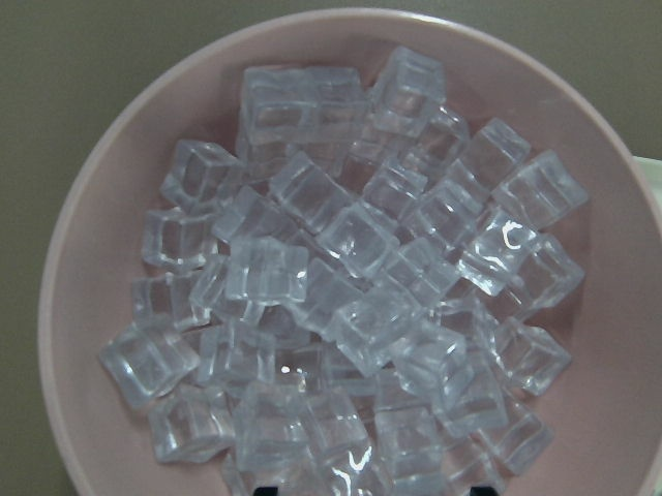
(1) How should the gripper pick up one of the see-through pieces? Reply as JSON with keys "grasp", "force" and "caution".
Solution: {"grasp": "pinch a loose top cube on two opposite faces", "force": "light but firm", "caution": "smooth faces may slip and neighbouring cubes may shift"}
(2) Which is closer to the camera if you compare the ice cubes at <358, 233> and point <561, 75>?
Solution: the ice cubes at <358, 233>
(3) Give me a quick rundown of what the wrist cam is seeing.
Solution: The camera is looking down at a round pale pink bowl holding a pile of clear cubes that look like ice or clear plastic. The bowl sits on a plain grey-brown surface, with the edge of something pale green or white at the right. Two dark tips, probably the gripper's, poke in at the bottom edge.
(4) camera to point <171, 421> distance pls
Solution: 6.7 inches
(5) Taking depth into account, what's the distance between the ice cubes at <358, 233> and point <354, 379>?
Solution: 2.2 inches
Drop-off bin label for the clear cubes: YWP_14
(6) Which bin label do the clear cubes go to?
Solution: The clear cubes go to the bin labelled YWP_14.
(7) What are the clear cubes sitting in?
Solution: A pale pink round bowl
